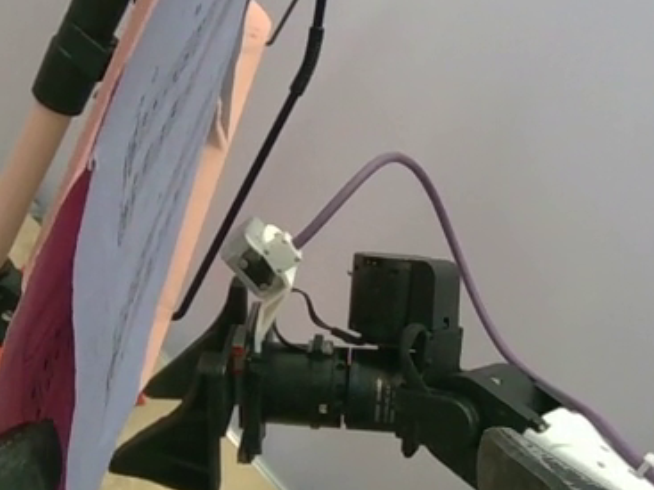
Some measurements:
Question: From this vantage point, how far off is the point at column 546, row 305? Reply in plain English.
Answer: From where the picture was taken, the point at column 546, row 305 is about 72.4 centimetres away.

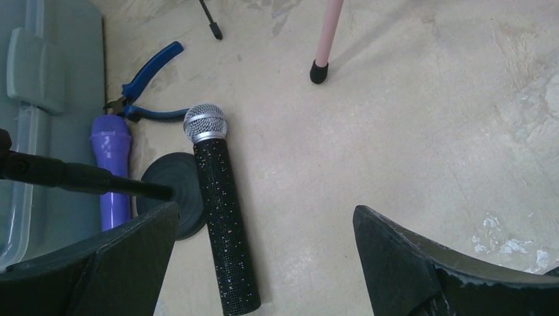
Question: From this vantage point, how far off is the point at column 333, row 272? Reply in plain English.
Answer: From where the picture was taken, the point at column 333, row 272 is about 29.3 centimetres away.

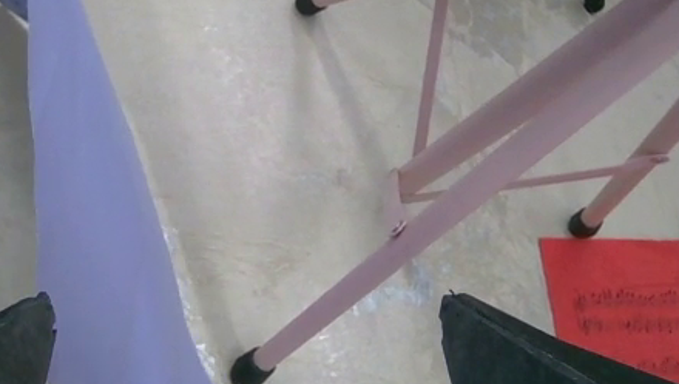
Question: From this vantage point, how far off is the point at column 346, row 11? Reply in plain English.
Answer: From where the picture was taken, the point at column 346, row 11 is about 50.2 centimetres away.

